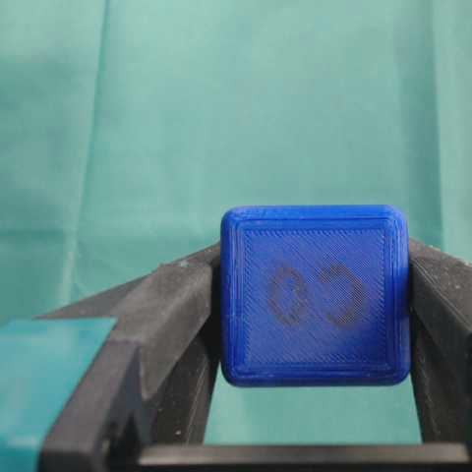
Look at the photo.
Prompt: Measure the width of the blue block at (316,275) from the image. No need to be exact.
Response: 0.04 m.

